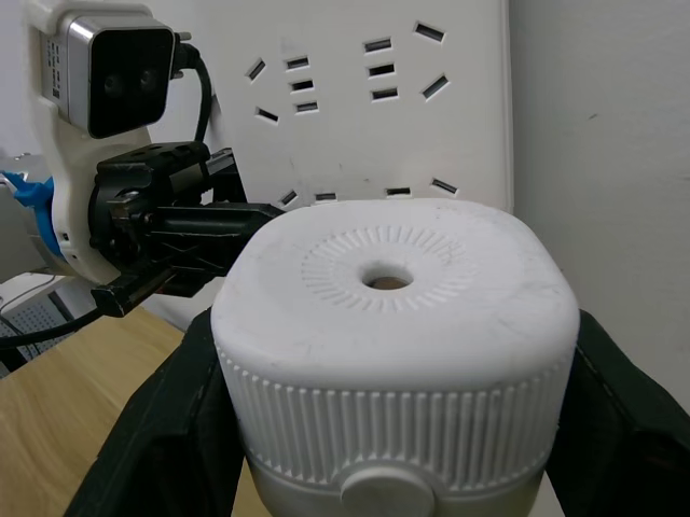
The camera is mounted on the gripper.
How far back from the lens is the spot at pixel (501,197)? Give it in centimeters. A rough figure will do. I'd estimate 12 centimeters.
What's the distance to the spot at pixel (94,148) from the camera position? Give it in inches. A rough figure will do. Roughly 7 inches from the viewpoint.
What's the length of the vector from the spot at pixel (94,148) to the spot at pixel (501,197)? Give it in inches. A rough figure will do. Approximately 6 inches.
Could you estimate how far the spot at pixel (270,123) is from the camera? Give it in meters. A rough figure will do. About 0.13 meters from the camera.
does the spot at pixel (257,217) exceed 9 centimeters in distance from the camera Yes.
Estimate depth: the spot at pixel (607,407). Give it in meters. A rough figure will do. Roughly 0.06 meters from the viewpoint.
